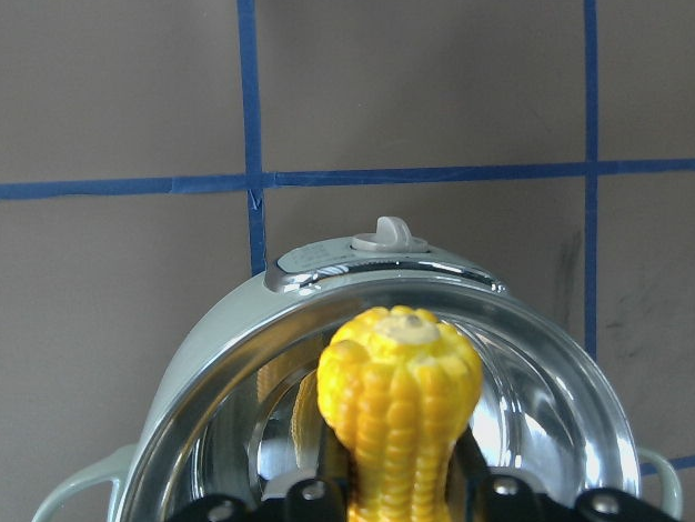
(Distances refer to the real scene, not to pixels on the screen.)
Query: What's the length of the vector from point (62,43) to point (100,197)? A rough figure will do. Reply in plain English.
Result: They're about 9 cm apart.
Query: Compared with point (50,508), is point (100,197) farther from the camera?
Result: yes
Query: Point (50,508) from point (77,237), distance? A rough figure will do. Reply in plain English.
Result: Around 16 cm.
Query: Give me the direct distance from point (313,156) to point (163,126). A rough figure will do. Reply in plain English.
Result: Around 9 cm.
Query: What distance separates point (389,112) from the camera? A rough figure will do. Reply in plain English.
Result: 34 cm or so.
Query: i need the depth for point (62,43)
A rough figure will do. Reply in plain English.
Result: Around 30 cm.
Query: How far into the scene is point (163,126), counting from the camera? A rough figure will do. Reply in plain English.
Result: About 32 cm from the camera.
